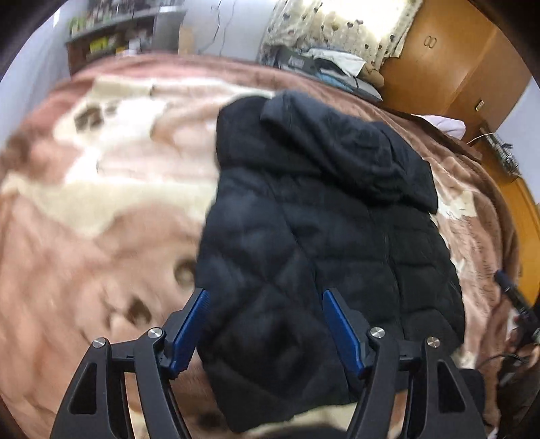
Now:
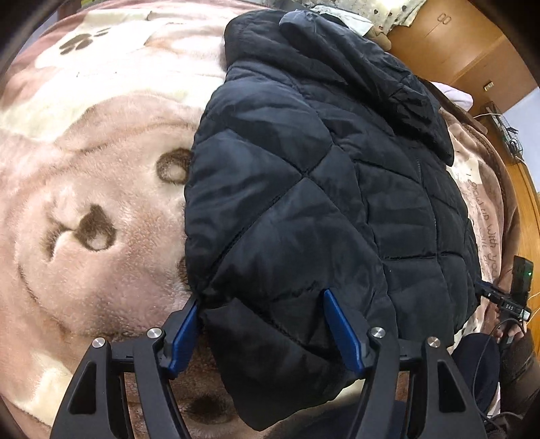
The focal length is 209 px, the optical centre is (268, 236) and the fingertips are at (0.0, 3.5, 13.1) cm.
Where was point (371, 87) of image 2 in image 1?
[340, 174]
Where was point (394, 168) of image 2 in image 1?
[352, 256]
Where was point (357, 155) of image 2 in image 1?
[316, 255]
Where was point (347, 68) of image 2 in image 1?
[319, 158]
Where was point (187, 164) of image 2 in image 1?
[193, 270]
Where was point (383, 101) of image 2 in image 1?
[352, 184]
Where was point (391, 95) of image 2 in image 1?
[359, 179]
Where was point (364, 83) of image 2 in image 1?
[334, 171]
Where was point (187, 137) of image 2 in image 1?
[192, 249]
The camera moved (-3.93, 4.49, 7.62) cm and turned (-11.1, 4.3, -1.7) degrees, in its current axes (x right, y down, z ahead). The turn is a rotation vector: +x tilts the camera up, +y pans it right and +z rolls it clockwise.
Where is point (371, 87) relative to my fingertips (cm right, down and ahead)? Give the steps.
Match in image 1: (340, 174)
Lens distortion: too large to triangulate
Depth by eye ≈ 18.8 cm
Right of the camera ≈ 12.9 cm
Down from the camera ≈ -18.8 cm
Offset = (right, down, depth) − fingertips = (12.9, -18.8, 18.8) − (0.0, 3.5, 13.1) = (12.9, -22.3, 5.7) cm
If I closed now, would that point be between the fingertips? no
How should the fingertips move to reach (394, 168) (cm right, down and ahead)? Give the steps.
Match in image 1: (352, 256)
Lens distortion: too large to triangulate
Depth by eye ≈ 16.5 cm
Right of the camera ≈ 12.1 cm
Down from the camera ≈ -6.5 cm
Offset = (right, down, depth) − fingertips = (12.1, -6.5, 16.5) − (0.0, 3.5, 13.1) = (12.1, -10.0, 3.4) cm
If I closed now, would that point be between the fingertips? no
